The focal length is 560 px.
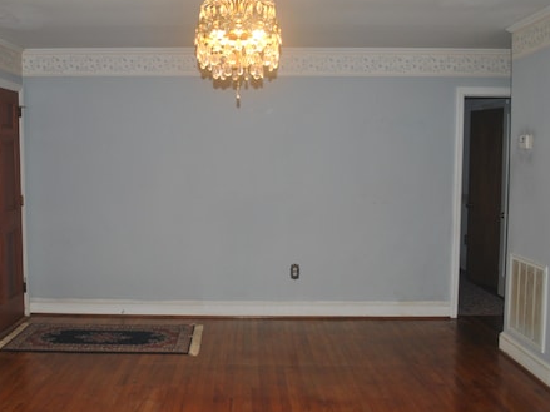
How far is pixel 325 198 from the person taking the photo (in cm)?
525

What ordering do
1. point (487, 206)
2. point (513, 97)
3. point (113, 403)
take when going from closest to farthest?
point (113, 403) < point (513, 97) < point (487, 206)

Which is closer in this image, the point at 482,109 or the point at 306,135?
the point at 306,135

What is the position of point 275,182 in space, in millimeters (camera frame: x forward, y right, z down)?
(5201, -4, -221)

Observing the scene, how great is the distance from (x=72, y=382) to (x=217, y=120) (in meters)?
2.60

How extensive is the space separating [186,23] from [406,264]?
2959 mm

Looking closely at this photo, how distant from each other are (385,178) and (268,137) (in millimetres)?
1148

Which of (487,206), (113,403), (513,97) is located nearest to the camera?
(113,403)

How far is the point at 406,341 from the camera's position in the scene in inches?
186

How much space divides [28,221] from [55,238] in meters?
0.30

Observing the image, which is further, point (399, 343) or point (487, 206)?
point (487, 206)

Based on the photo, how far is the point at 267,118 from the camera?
5.16 metres

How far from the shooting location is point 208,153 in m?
5.15

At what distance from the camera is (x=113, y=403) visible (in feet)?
11.2

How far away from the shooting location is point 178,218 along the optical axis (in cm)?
518

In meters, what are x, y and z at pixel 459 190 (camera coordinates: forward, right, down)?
(5.31, 1.69, -0.14)

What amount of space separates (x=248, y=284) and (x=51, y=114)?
7.96 ft

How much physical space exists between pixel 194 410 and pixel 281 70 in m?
3.09

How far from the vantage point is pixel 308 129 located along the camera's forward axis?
519cm

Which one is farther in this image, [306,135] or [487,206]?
[487,206]

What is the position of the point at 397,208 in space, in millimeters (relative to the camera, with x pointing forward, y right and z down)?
(5304, 1137, 24)

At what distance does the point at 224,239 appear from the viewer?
5218 mm

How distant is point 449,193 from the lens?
210 inches
